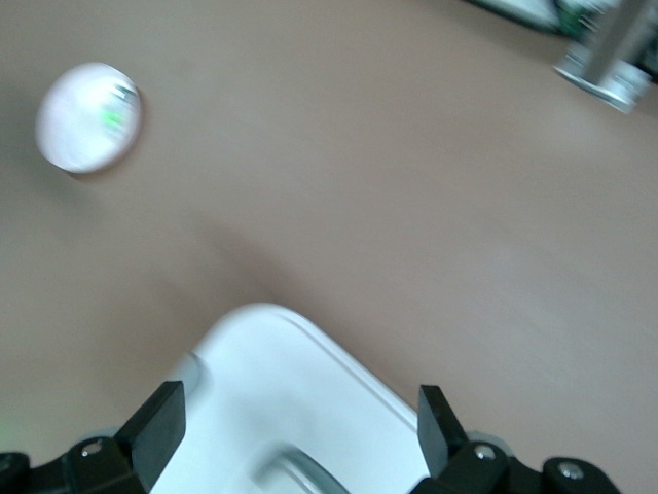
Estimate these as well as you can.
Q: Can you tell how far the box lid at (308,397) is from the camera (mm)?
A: 310
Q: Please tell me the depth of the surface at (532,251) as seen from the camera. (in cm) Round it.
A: 44
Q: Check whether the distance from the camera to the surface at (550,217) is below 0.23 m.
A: No
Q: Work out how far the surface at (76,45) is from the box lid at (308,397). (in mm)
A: 760
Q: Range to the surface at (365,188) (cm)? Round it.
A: 50
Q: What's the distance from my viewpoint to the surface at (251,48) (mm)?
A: 598
